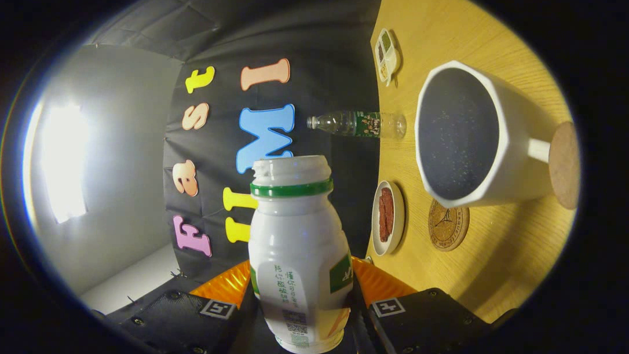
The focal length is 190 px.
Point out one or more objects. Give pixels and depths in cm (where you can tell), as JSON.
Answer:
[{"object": "white cup", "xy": [481, 139]}, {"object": "booth panel", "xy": [64, 163]}, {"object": "white juice bottle", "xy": [299, 244], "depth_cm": 7.6}, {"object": "cork disc", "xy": [564, 164]}, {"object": "round wooden coaster", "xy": [448, 225]}, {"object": "small white tray", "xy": [387, 55]}]

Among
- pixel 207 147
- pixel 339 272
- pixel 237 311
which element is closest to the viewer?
pixel 237 311

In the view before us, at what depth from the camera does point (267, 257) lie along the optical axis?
0.247 ft

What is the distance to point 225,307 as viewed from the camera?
5.6cm

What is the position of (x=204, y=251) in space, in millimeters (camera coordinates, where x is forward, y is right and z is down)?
(881, -632, 486)

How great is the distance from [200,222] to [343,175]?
78.1 centimetres

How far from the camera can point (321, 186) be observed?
83 mm

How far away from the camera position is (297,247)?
0.247ft

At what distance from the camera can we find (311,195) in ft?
0.263

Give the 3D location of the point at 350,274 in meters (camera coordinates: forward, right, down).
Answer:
(0.090, 0.020, 0.060)

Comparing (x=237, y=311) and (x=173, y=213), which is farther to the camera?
(x=173, y=213)

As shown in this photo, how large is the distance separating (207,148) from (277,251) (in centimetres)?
89.2

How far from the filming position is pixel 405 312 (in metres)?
0.051

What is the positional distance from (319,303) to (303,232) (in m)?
0.045

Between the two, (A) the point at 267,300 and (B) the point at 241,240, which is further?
(B) the point at 241,240

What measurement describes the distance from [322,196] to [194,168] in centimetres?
94.3

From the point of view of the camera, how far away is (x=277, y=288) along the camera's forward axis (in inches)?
2.96

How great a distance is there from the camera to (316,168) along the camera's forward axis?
83 mm
